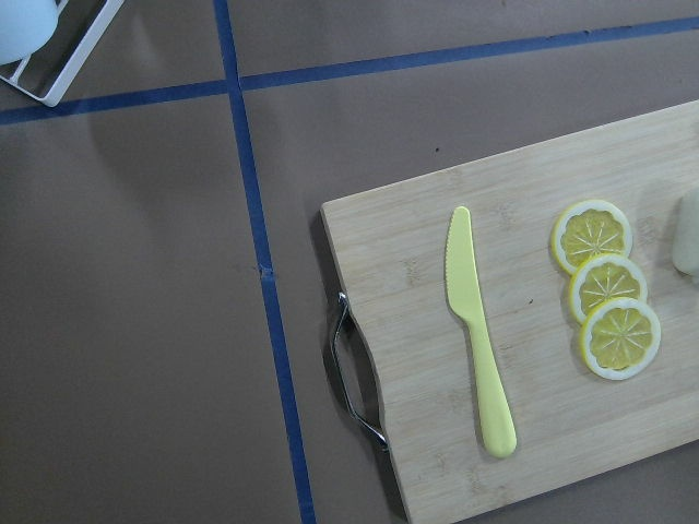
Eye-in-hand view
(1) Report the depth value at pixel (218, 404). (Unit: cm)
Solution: 35.2
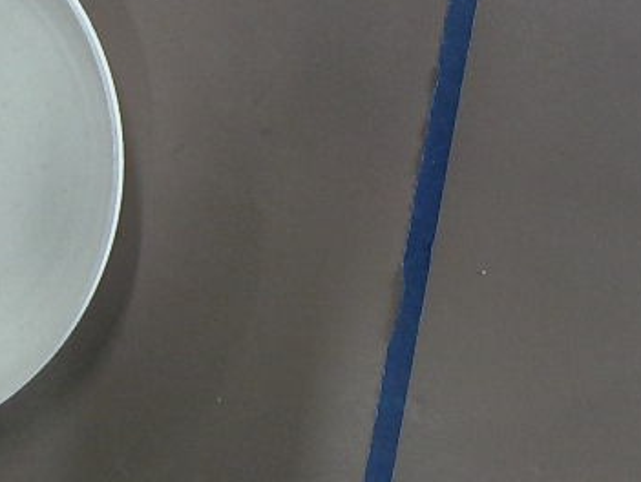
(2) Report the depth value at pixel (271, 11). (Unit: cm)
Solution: 30.6
